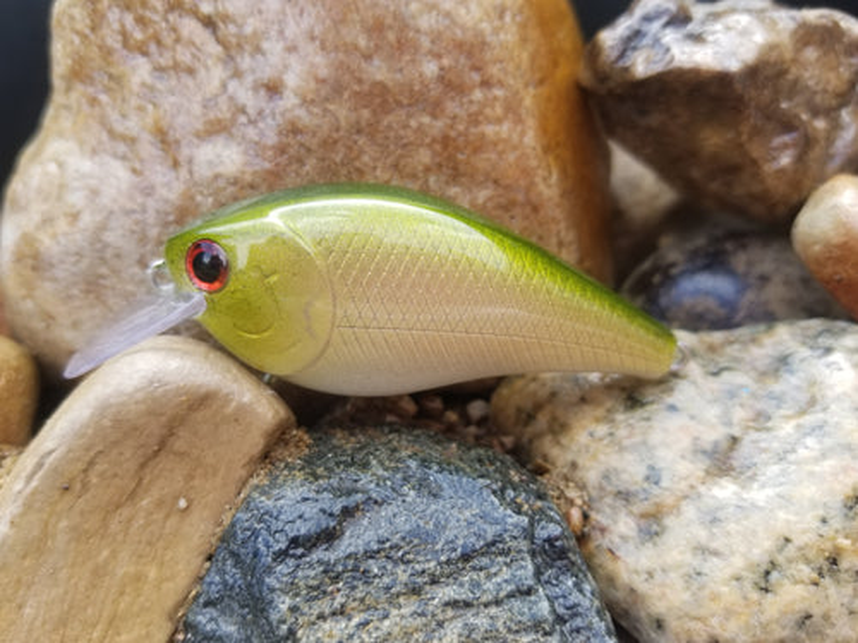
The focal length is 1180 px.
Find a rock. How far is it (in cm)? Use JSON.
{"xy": [726, 282], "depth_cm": 17.9}
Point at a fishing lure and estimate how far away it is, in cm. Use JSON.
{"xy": [385, 297], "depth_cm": 14.3}
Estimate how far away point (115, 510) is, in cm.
13.8
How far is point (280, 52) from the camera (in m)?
0.15
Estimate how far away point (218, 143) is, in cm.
15.4
